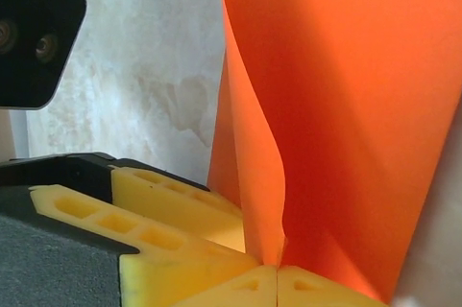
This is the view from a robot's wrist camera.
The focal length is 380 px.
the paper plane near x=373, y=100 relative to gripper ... right: 2.2 cm / up: 4.3 cm / forward: 1.6 cm
